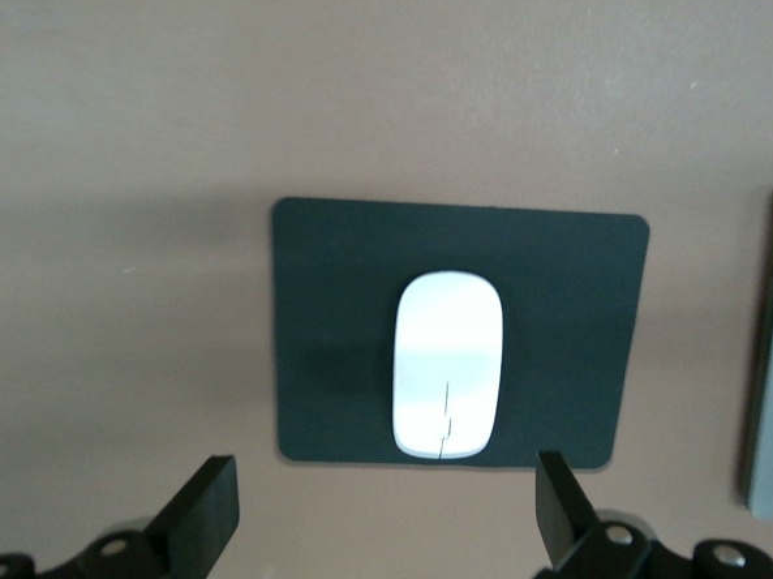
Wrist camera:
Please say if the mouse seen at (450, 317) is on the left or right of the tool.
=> right
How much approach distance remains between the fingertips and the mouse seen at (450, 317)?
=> 12.2 cm
